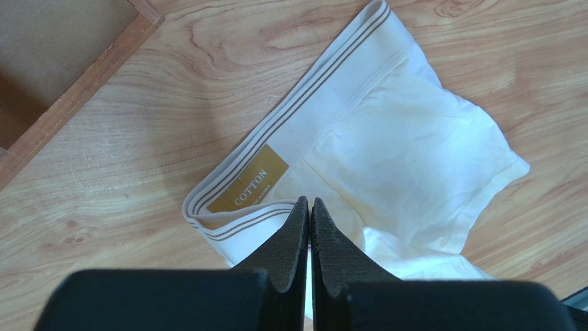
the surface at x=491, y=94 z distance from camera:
286 mm
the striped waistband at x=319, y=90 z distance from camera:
238 mm
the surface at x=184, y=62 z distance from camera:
208 mm
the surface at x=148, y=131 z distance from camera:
213 mm
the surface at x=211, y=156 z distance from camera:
230 mm
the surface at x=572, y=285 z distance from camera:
420 mm
